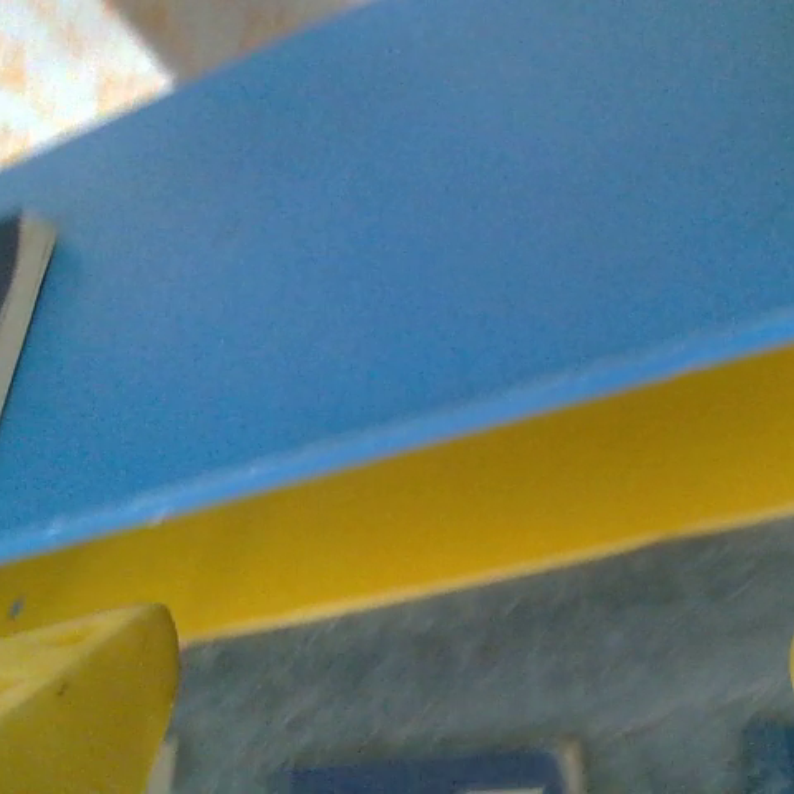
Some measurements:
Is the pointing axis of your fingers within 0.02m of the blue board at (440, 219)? no
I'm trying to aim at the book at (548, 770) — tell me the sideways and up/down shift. right: 0.023m / down: 0.150m
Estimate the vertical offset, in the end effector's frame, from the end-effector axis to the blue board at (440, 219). up: 0.037m
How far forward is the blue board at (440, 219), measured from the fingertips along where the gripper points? 0.116m
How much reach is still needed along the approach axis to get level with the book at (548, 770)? 0.079m
